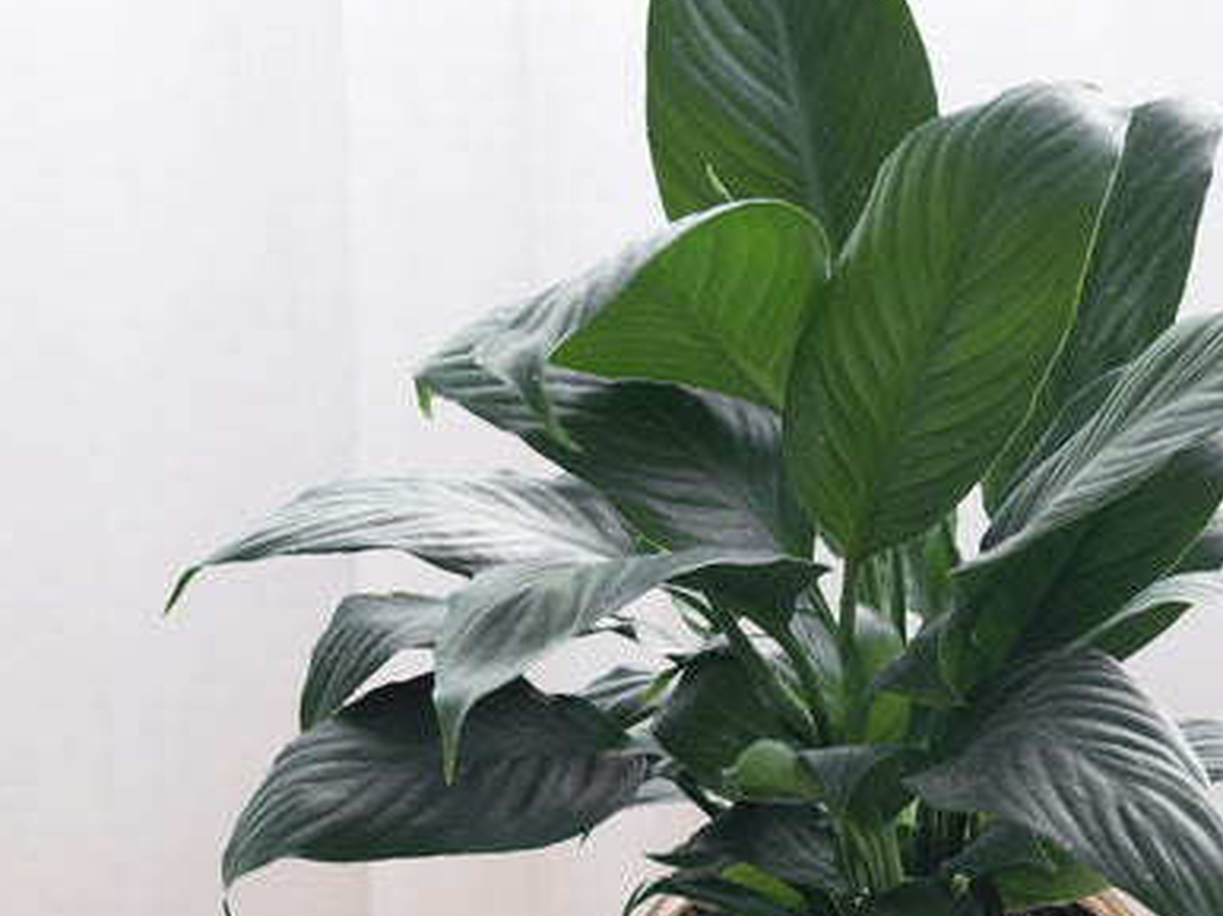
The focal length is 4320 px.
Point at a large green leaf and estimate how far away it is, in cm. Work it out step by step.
Pixel: (945, 312)
Edge pixels: (828, 537), (1062, 87)
Span in the image = sqrt((1062 - 828)^2 + (537 - 87)^2) = 507 px
Real span ≈ 11.6 cm
Depth = focal length * real span / span in the image = 4320 * 11.6 / 507 = 98.8 cm
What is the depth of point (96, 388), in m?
1.405
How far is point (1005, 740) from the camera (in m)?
1.004
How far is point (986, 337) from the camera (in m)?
0.996
